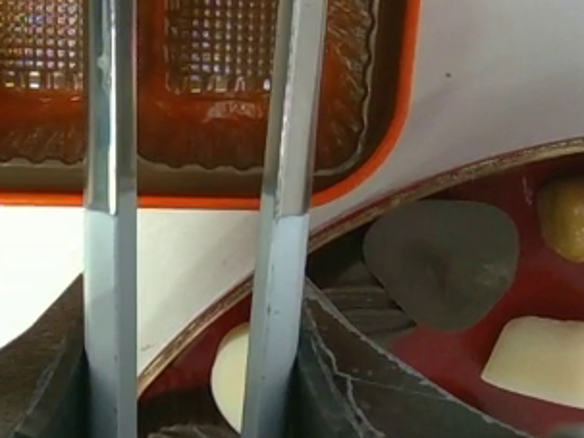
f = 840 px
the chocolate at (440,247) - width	3 cm
